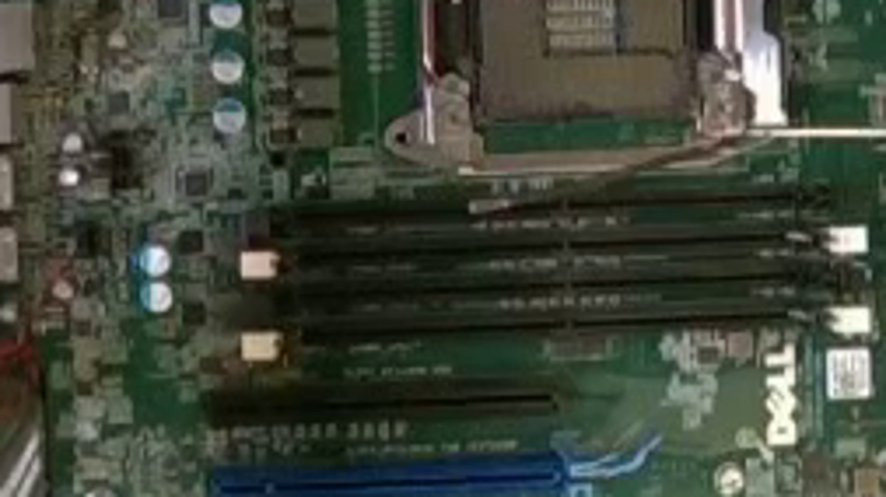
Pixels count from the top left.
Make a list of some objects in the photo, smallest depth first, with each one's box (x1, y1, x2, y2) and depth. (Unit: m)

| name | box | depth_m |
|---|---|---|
| black memory slot | [273, 178, 830, 228] | 0.354 |
| black memory slot | [284, 287, 830, 346] | 0.355 |
| black memory slot | [277, 245, 830, 308] | 0.355 |
| black memory slot | [203, 378, 560, 430] | 0.355 |

